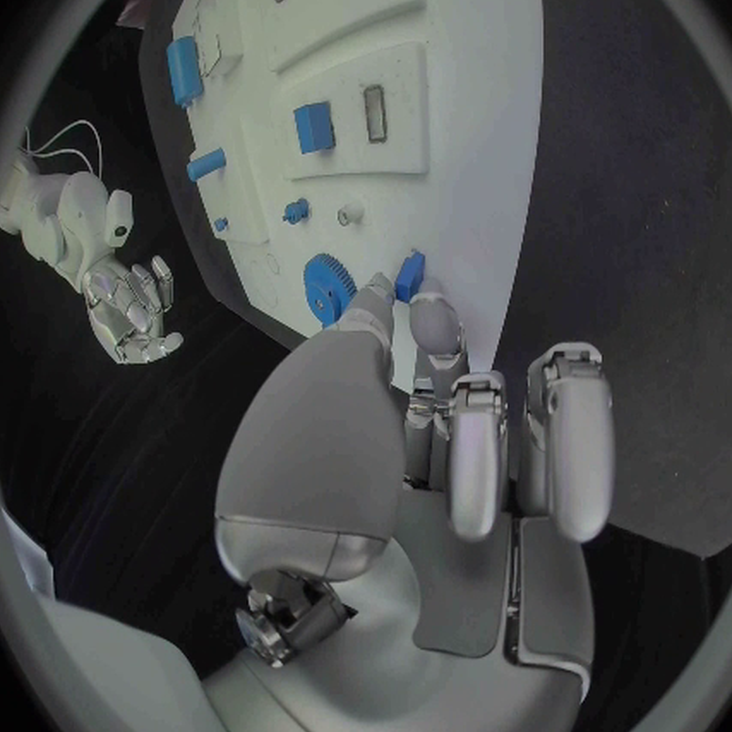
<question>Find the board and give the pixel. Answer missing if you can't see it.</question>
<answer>x=472, y=114</answer>
